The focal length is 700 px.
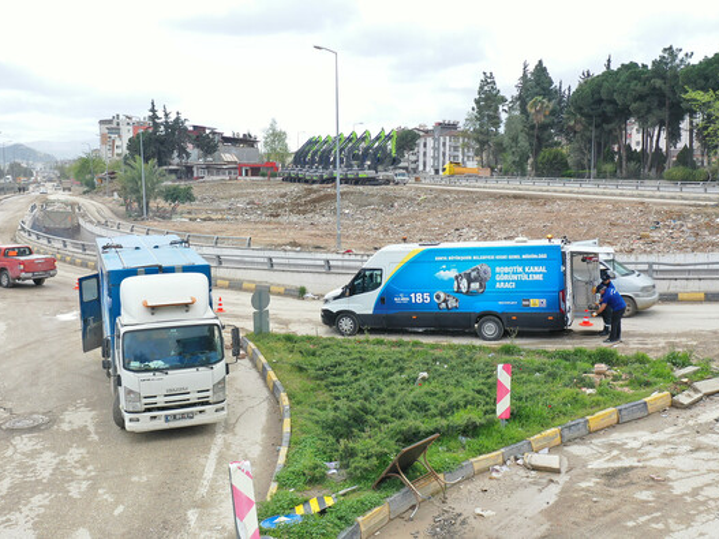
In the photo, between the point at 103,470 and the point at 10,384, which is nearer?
the point at 103,470

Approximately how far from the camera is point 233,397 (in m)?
13.3

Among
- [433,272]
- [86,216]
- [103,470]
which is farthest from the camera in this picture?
[86,216]

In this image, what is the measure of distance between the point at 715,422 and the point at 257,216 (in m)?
58.2

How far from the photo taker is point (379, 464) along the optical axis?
343 inches

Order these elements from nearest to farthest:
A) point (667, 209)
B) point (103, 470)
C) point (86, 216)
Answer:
point (103, 470) < point (667, 209) < point (86, 216)

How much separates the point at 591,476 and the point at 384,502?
2.81m

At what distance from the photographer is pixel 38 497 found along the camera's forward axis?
885 cm

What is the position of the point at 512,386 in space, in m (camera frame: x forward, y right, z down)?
(11.82, 2.56, 1.97)

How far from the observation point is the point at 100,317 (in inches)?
577

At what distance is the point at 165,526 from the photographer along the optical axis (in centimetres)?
803

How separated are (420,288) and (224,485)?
8.87 metres

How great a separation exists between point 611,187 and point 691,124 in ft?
74.8

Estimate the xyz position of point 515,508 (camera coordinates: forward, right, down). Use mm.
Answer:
(8084, 1782, 2741)

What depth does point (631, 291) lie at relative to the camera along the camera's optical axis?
18.7 m

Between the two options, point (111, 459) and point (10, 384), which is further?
point (10, 384)

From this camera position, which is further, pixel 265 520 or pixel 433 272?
pixel 433 272

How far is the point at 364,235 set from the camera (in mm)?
47144

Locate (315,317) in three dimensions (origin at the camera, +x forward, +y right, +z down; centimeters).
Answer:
(2110, -133, 145)

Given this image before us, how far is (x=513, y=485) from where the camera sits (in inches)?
343

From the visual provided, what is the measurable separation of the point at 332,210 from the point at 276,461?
176 ft

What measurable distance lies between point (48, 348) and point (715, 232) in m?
31.0

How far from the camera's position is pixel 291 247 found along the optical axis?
3857 cm
